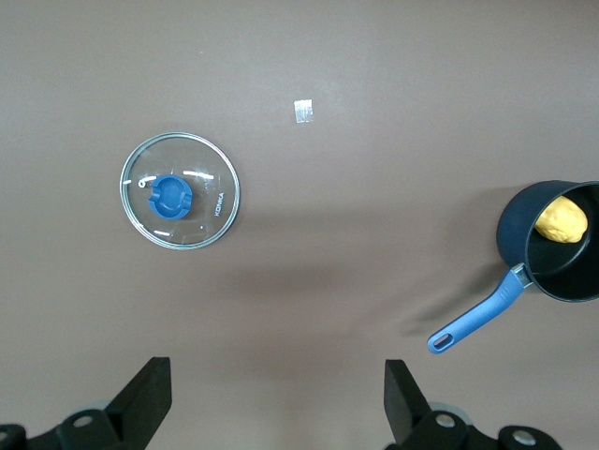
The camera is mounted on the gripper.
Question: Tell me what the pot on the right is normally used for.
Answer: It is normally used for cooking food on a stove.

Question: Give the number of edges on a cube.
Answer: 12 edges

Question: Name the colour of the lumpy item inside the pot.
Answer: Yellow

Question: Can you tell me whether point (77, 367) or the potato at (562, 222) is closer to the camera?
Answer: The potato at (562, 222)

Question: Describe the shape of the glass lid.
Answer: The glass lid is round.

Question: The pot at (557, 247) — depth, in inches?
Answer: 22.1 in

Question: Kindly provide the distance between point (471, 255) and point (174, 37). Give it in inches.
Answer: 21.3 in

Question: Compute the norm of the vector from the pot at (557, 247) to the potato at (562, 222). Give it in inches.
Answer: 2.4 in

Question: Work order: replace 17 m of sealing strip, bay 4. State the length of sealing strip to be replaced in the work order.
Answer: 17 m

